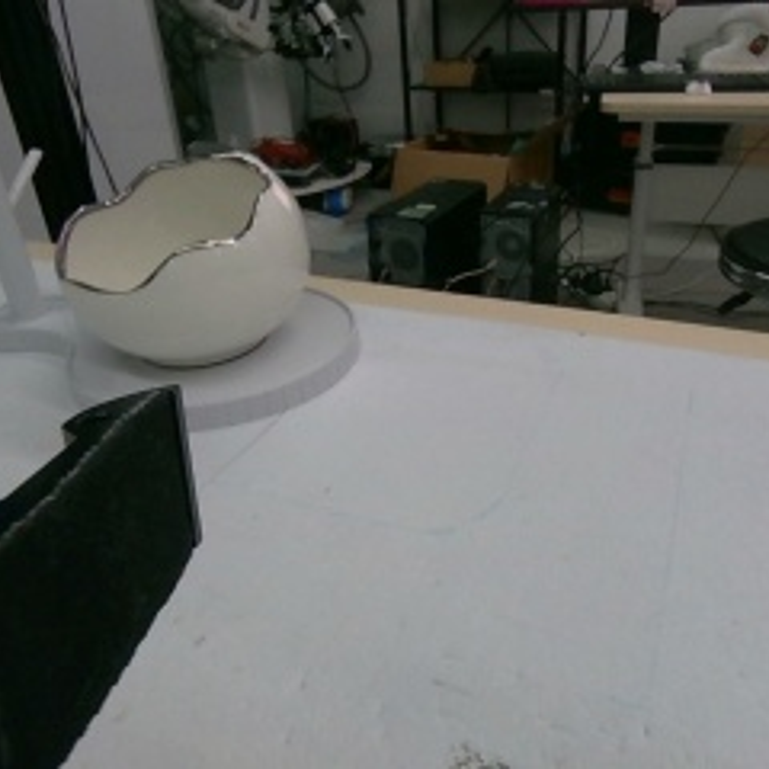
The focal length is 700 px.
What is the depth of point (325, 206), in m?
3.134
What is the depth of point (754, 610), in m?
0.250
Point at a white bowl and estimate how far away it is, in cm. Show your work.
Location: (187, 254)
Endpoints: (68, 303), (302, 225)
Apparent size = sqrt((302 - 68)^2 + (303 - 225)^2) = 247 px
Physical size ≈ 12.6 cm
Depth = focal length * physical size / apparent size = 700 * 12.6 / 247 = 35.7 cm
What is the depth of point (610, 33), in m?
3.012
